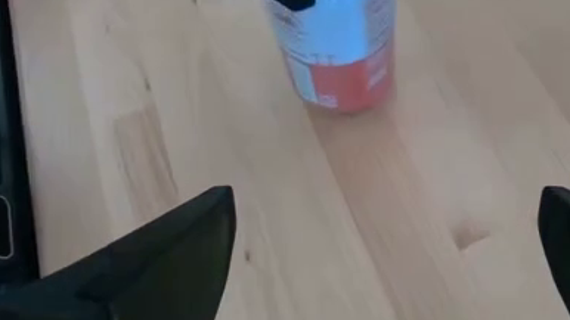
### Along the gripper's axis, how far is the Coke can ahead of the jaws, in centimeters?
Approximately 13.0 cm.

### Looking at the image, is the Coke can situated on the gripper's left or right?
Left.

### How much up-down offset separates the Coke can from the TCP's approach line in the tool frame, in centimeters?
1.9 cm up.

